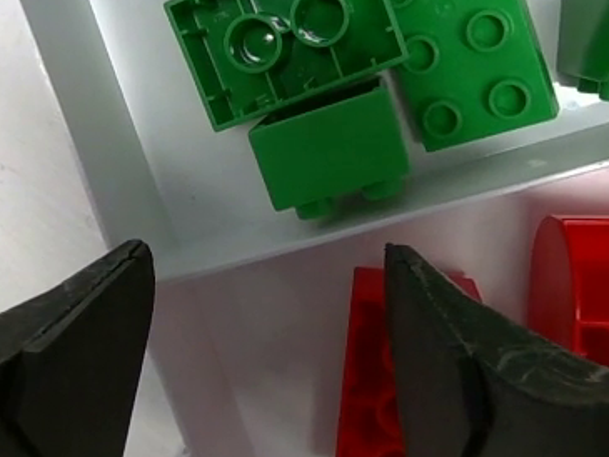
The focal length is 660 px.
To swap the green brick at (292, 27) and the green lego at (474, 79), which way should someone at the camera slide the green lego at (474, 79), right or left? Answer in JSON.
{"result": "left"}
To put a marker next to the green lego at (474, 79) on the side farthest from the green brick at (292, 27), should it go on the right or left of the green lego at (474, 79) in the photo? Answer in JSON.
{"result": "right"}
